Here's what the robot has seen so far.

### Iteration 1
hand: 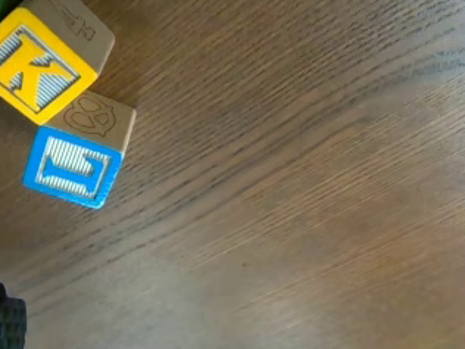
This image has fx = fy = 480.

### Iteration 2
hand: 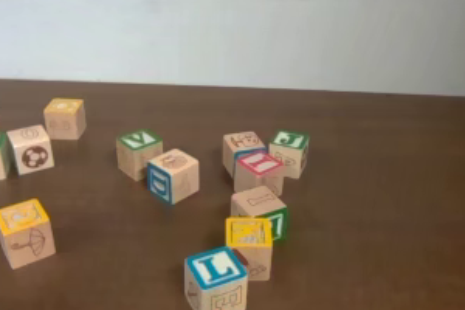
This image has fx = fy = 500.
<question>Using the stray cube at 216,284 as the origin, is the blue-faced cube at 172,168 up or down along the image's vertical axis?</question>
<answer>up</answer>
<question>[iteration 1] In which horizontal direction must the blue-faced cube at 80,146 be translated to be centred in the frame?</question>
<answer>right</answer>
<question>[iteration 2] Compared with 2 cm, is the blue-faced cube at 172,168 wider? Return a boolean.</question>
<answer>true</answer>
